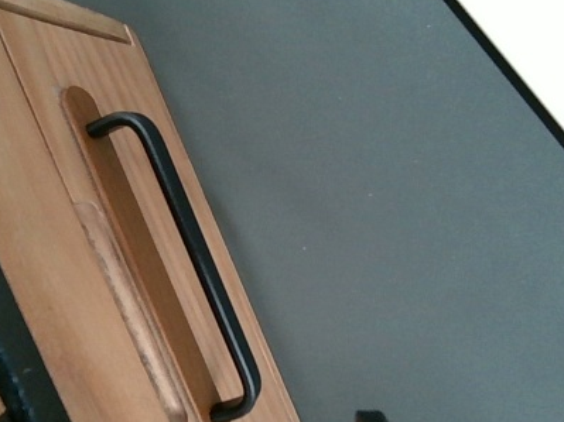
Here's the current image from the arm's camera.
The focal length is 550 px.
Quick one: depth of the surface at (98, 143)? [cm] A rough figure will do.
About 27cm.
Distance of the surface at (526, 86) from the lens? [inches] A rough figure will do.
About 14in.
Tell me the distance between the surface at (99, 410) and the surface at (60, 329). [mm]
About 34mm.
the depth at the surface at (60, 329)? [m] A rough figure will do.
About 0.19m.
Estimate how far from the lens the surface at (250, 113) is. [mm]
About 384mm.
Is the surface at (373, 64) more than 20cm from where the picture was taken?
Yes.
